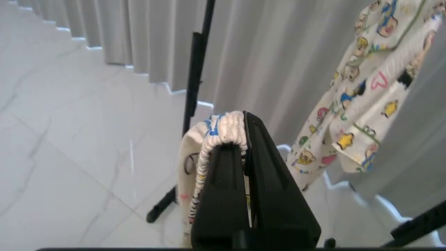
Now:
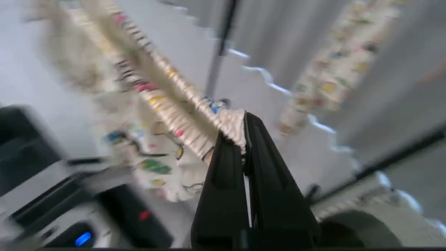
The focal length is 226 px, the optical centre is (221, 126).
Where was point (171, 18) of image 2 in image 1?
[116, 81]
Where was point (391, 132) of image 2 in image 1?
[383, 158]
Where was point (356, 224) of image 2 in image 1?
out of view
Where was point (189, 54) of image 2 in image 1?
[144, 116]
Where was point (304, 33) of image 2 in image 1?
[266, 74]
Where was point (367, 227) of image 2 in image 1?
out of view
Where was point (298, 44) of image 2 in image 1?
[262, 85]
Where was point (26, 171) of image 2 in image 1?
out of view
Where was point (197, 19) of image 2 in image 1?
[146, 77]
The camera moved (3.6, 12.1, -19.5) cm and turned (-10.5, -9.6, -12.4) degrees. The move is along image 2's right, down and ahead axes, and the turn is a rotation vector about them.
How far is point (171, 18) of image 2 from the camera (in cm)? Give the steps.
Match in image 1: (116, 81)
Lens distortion: small
Without the rotation = (116, 81) rotated by (10.5, 9.6, 12.4) degrees = (170, 22)
Disparity in y = 22 − 18 = 4 px, too small to triangulate
Depth by eye ≈ 173.3 cm
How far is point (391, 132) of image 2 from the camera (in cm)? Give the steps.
Match in image 1: (383, 158)
Lens distortion: small
Without the rotation = (383, 158) rotated by (10.5, 9.6, 12.4) degrees = (435, 161)
Disparity in x = 435 − 391 = 44 px
Pixels from centre = 435 − 221 = 214 px
Depth = (focal length × move right − pixels from centre × move ahead) ÷ disparity = (226 × 3.6 − 214 × (-19.5)) ÷ 44 = (813.6 − (-4173)) ÷ 44 = 4986.6 ÷ 44 = 113.3 cm
